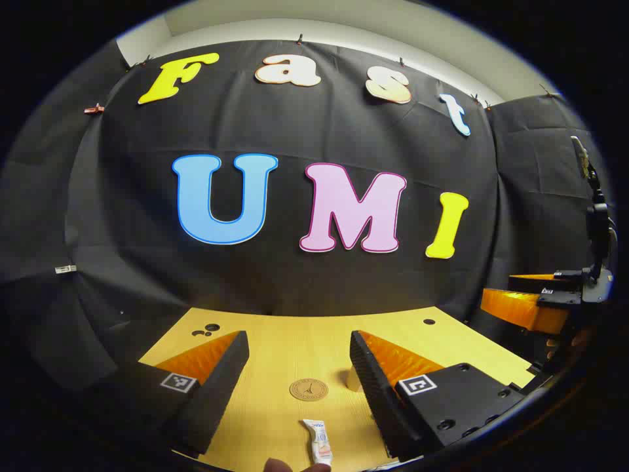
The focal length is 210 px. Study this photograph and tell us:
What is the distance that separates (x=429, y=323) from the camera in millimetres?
626

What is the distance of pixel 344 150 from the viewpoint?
57.8 cm

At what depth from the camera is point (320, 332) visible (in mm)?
599

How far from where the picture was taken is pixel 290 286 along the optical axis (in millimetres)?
661

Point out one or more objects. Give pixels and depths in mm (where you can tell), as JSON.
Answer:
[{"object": "toothpaste", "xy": [318, 441]}, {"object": "coaster", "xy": [308, 389], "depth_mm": 341}, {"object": "worktop", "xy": [277, 341], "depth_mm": 531}]

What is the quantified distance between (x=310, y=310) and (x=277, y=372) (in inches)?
12.35

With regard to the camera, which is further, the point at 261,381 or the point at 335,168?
the point at 335,168

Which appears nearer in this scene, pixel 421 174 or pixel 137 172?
pixel 137 172

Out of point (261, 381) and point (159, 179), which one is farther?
point (159, 179)

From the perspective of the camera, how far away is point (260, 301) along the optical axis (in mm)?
657

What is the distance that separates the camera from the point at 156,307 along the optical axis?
1.788 feet

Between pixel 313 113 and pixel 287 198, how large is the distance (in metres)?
0.316

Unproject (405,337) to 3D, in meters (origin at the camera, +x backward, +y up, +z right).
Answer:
(-0.551, -0.362, 0.297)

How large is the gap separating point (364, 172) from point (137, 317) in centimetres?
94.4

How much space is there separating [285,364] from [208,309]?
1.235 feet

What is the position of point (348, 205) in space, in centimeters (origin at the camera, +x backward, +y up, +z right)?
(-61.7, 10.4, 10.4)

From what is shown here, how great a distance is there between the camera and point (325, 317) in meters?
0.697

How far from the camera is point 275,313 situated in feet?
2.211
